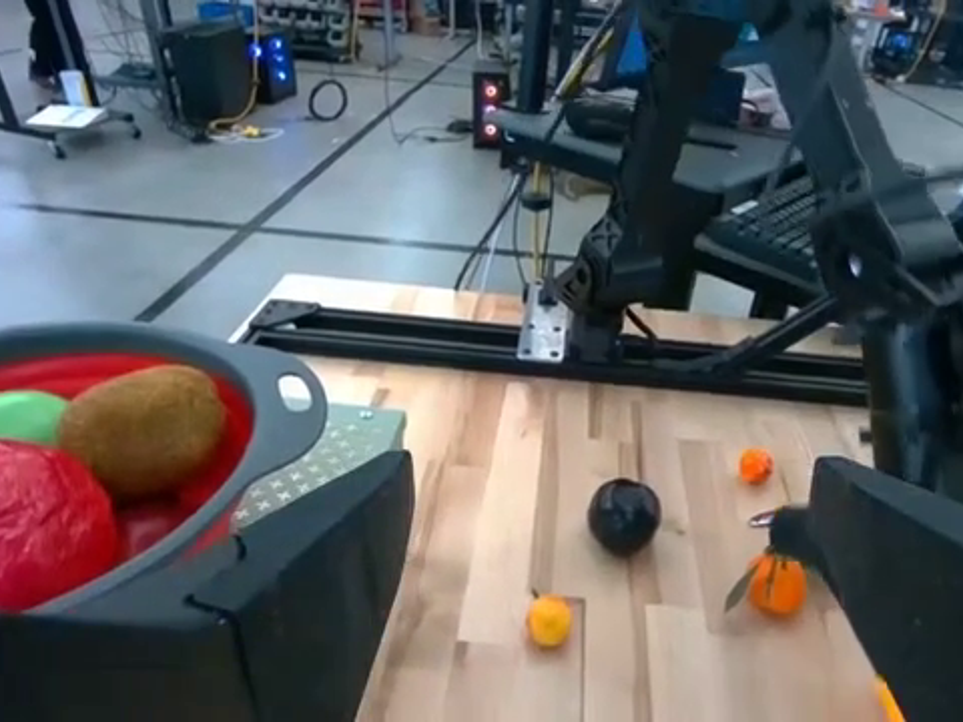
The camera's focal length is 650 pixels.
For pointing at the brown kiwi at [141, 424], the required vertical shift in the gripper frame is down.
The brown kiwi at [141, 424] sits 25.0 cm from the gripper's fingertips.
